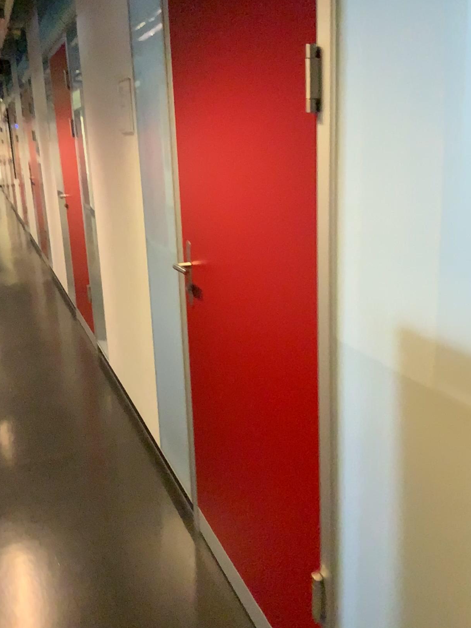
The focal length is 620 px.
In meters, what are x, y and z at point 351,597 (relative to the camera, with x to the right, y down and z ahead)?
(0.24, 0.59, 1.34)

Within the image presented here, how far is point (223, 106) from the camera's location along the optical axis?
1.60 metres

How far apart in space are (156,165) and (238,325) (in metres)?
0.90

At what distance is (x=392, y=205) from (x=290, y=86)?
15.5 inches

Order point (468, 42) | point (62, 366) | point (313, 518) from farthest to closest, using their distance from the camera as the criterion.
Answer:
point (62, 366) > point (313, 518) > point (468, 42)

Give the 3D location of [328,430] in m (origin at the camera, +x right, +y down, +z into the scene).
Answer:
(0.19, 0.24, 1.32)

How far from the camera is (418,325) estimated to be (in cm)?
99

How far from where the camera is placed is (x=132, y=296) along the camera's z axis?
3169mm

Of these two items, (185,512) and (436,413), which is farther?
(185,512)

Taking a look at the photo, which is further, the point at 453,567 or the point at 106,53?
the point at 106,53

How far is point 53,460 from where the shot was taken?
2953 mm

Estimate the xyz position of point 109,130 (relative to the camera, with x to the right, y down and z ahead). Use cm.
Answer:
(-64, -93, 310)

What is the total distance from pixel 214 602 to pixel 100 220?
2122mm

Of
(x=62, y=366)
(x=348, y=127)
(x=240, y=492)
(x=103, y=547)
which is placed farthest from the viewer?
(x=62, y=366)

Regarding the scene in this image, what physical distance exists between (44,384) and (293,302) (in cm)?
285

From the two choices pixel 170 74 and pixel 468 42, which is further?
pixel 170 74

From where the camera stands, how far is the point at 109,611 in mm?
2017

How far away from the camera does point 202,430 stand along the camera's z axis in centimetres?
222

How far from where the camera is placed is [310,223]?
1.23m

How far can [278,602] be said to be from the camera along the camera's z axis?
1.72 metres

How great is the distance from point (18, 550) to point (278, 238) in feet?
5.43

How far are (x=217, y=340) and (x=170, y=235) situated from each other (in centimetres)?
61

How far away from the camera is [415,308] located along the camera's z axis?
99 centimetres
